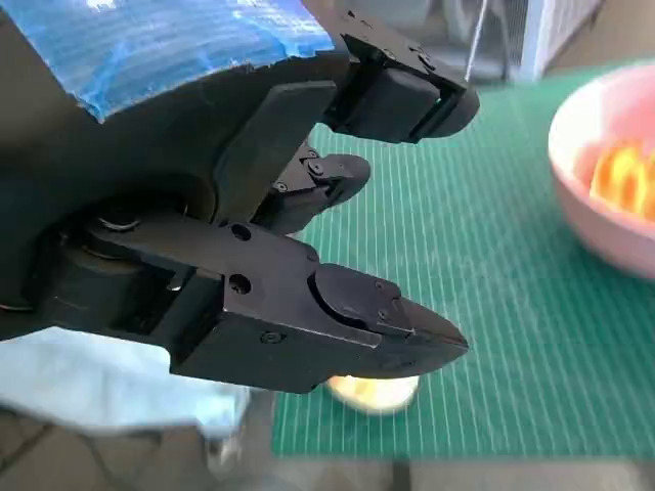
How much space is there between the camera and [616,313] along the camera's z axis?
0.996 ft

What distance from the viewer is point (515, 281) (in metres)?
0.340

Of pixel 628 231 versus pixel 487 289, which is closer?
pixel 628 231

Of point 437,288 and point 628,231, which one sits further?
point 437,288

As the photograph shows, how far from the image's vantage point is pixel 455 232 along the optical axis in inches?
15.07

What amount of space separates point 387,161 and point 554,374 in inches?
10.86

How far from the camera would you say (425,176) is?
435 mm

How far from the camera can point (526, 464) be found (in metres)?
0.266

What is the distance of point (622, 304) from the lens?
0.307 meters

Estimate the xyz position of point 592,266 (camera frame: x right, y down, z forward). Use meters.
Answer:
(0.221, 0.015, 0.330)

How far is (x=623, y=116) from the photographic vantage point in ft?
1.134

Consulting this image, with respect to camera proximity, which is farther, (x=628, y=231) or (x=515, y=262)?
(x=515, y=262)

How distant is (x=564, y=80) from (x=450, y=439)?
43.6 centimetres

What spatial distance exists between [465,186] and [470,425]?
0.233m

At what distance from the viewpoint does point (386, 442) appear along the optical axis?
290 millimetres

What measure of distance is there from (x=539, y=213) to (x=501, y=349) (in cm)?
14.3

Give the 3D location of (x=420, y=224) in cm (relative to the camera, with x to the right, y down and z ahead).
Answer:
(9.3, -2.3, 39.9)

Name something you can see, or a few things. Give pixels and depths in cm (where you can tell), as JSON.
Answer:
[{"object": "bun", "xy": [374, 391]}, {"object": "bowl", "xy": [604, 169], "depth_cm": 32.1}]
